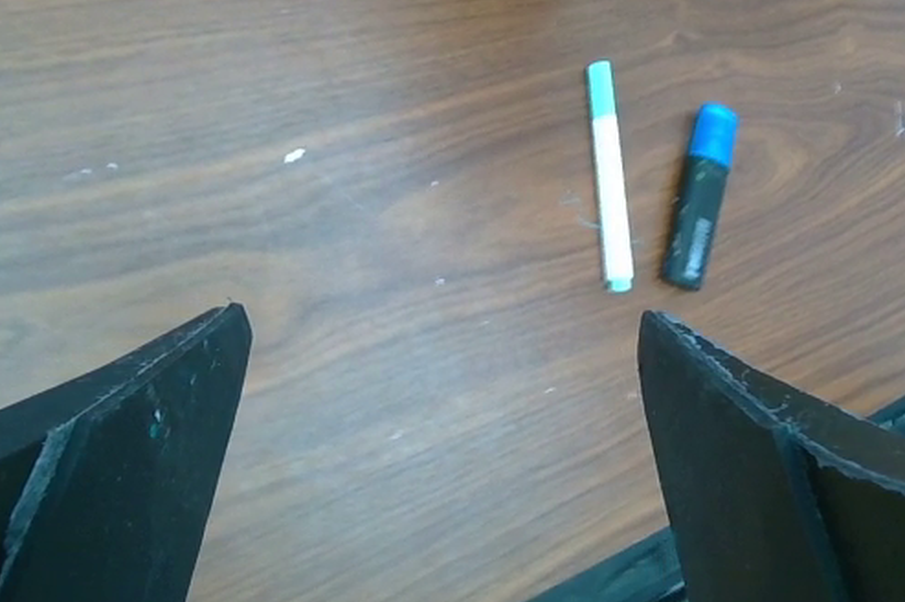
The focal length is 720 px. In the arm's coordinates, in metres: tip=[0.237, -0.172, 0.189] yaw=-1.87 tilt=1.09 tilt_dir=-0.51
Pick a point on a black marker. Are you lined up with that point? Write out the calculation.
Black marker: pixel (711, 149)
Going straight down, the gripper lands at: (297, 344)
Error right in the image: about 0.218 m
Error up in the image: about 0.110 m
Image right, in the arm's axes = (cos(yaw), sin(yaw)) = (cos(-1.87), sin(-1.87)) = (-0.295, -0.956)
Image up, in the arm's axes = (-sin(yaw), cos(yaw)) = (0.956, -0.295)
Move = error right * image right + error up * image up = 0.218 * (-0.295, -0.956) + 0.110 * (0.956, -0.295) = (0.041, -0.241) m
New position = tip + move = (0.237, -0.172) + (0.041, -0.241) = (0.278, -0.413) m
Length of the move = sqrt(0.041^2 + (-0.241)^2) = 0.244 m
Lined up (within 0.02 m)? 0.244 >= 0.02, so no
